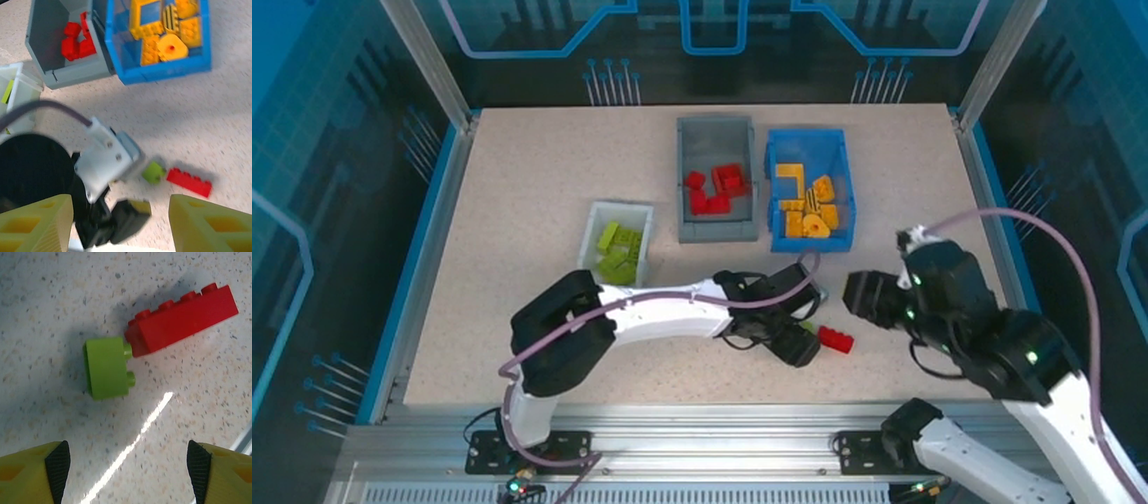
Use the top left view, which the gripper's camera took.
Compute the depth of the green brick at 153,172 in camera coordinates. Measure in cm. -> About 32 centimeters
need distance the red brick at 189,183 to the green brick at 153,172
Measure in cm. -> About 5 centimeters
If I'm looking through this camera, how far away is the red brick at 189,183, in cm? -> About 30 centimeters
